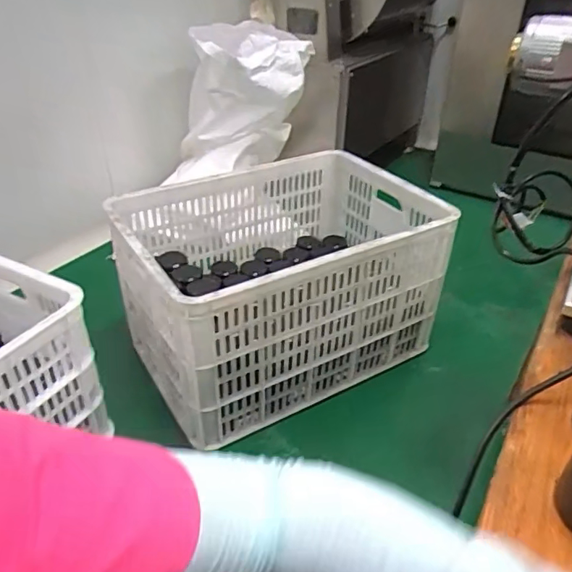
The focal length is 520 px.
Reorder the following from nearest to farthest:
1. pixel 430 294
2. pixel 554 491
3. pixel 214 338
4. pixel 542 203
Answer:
pixel 554 491 < pixel 542 203 < pixel 214 338 < pixel 430 294

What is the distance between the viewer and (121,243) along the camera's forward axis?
0.923 m

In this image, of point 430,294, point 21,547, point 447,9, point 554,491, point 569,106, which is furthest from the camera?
point 447,9

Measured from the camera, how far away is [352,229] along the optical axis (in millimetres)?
1271

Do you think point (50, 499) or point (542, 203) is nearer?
point (50, 499)

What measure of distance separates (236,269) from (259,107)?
43.2 centimetres

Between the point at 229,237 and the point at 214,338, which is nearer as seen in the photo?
the point at 214,338

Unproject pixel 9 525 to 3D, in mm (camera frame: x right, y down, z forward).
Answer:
(-102, 88, 191)

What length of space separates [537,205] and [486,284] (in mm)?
650

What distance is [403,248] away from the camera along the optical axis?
3.130 feet

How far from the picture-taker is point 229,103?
4.267 feet

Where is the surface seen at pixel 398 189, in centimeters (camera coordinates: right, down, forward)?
(24.5, -21.1, 113.0)

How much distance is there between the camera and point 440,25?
1808 millimetres

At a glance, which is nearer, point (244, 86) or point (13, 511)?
point (13, 511)

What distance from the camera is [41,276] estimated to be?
2.649 feet

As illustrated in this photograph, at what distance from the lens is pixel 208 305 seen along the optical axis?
756 mm

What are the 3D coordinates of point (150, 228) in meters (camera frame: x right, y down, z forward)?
(-0.279, -0.119, 1.074)

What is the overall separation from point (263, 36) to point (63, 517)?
1.415m

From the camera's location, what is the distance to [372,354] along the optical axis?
42.18 inches

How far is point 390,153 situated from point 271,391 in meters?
1.366

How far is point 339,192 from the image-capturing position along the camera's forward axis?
1237mm

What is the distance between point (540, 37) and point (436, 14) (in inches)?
53.30

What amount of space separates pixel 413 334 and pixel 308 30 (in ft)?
2.881
